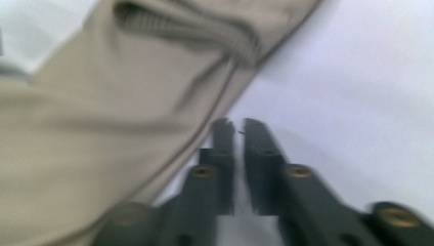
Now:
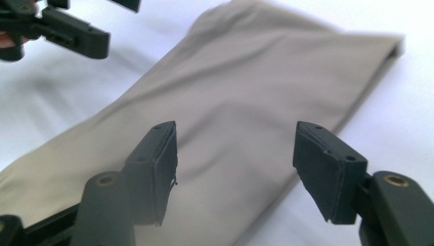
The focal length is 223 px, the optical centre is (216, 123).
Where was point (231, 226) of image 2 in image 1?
[185, 134]
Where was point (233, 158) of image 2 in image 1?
[182, 72]
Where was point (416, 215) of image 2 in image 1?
on the gripper
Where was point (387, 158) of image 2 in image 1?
[338, 48]
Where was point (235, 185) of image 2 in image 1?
[186, 96]
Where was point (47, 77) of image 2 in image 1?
out of view
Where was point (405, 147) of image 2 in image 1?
[354, 35]
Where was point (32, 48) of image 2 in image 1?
out of view
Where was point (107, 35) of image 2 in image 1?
moved
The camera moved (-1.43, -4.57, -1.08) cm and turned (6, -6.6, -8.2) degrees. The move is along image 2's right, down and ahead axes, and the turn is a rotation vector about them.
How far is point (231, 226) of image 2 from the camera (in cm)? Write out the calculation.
Same point in image 1: (185, 134)
Lens distortion: small
With the camera's turn undone = (185, 134) rotated by (-6, 6.6, 8.2) degrees = (208, 155)
Parallax in y = 155 − 226 = -71 px
Pixels from centre = 155 − 123 = 32 px
Depth = (focal length × move down − pixels from centre × move ahead) ÷ parallax = (223 × (-4.57) − 32 × (-1.08)) ÷ (-71) = (-1019.11 − (-34.56)) ÷ (-71) = -984.55 ÷ (-71) = 13.9 cm
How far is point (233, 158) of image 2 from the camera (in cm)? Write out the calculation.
Same point in image 1: (182, 72)
Lens distortion: small
With the camera's turn undone = (182, 72) rotated by (-6, 6.6, 8.2) degrees = (214, 94)
Parallax in y = 94 − 158 = -64 px
Pixels from centre = 94 − 123 = -29 px
Depth = (focal length × move down − pixels from centre × move ahead) ÷ parallax = (223 × (-4.57) − (-29) × (-1.08)) ÷ (-64) = (-1019.11 − 31.32) ÷ (-64) = -1050.43 ÷ (-64) = 16.4 cm
